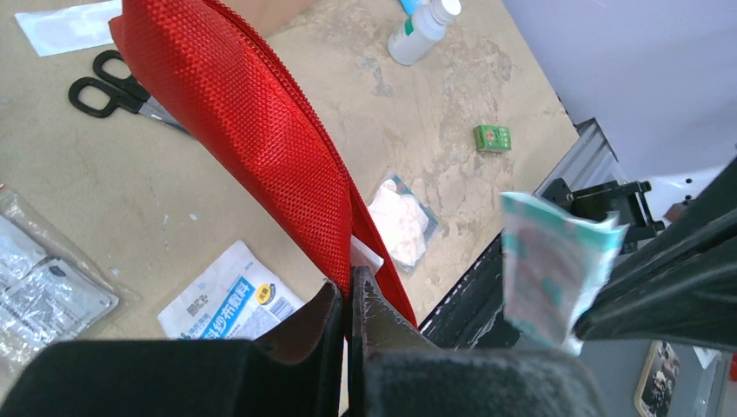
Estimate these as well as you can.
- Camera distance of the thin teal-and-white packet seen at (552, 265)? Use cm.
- 11.1 cm
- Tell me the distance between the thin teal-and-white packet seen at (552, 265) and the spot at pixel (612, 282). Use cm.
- 3.0 cm
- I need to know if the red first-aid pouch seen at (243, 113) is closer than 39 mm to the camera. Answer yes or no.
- no
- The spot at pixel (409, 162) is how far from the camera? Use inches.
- 18.3 in
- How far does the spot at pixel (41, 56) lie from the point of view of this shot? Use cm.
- 29.3 cm
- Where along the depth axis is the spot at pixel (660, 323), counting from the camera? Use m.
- 0.128 m
